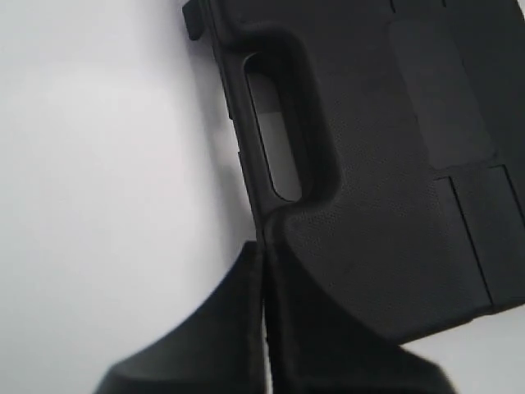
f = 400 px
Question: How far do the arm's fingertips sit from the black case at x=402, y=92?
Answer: 6.8 inches

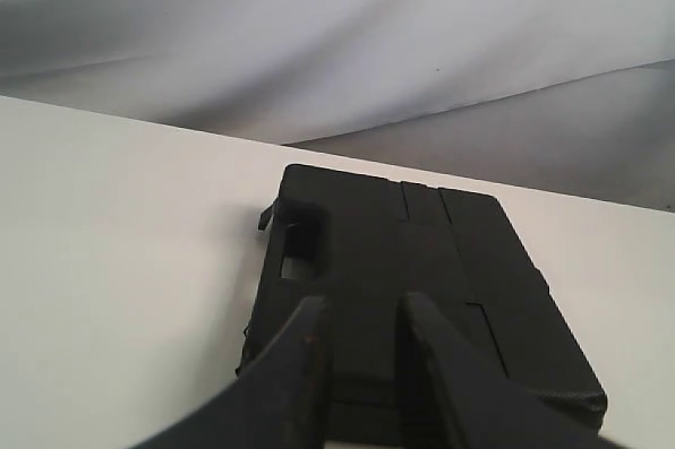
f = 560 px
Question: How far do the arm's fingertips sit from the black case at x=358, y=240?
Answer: 11.6 inches

